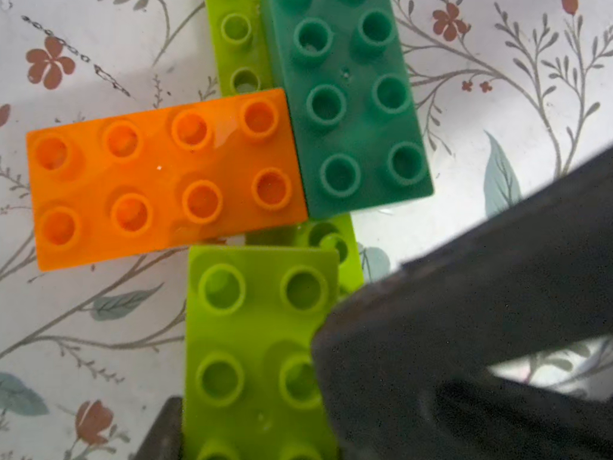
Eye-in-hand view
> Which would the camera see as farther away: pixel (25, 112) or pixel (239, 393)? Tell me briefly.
My answer is pixel (25, 112).
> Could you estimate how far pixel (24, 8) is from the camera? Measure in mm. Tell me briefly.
It's roughly 122 mm from the lens.
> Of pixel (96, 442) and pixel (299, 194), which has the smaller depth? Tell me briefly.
Pixel (299, 194), it seems.
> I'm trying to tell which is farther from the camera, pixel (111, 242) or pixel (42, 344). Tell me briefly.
I'd go with pixel (42, 344).
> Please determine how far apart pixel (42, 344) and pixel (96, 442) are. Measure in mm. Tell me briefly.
Around 32 mm, point to point.
